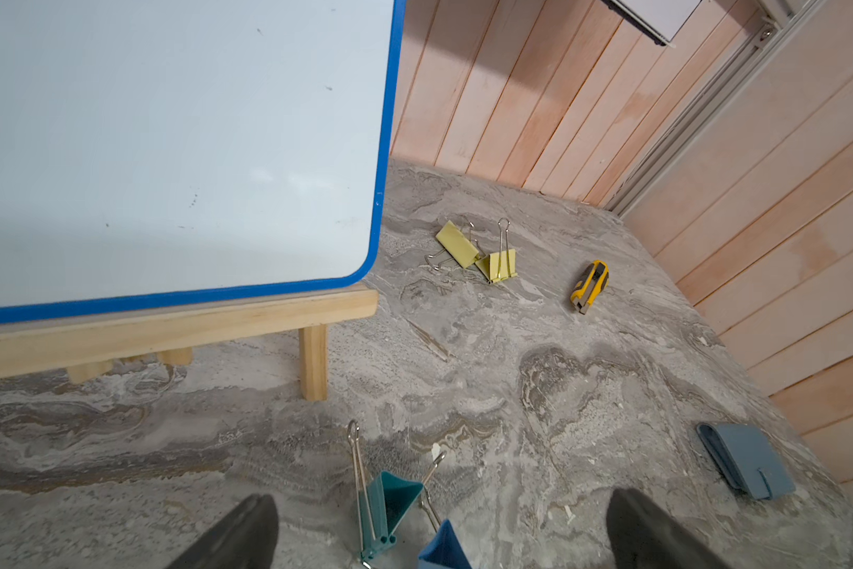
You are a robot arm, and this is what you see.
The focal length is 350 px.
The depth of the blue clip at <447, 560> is 7.3 inches.
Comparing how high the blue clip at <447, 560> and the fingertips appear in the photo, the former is lower.
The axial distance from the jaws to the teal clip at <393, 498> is 2.5 inches.
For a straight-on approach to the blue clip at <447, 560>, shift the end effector 0.1 inches right and 4.3 inches down.
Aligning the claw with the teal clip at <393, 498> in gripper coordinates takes 1.0 inches left and 3.4 inches down.
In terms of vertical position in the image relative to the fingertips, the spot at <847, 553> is further down.
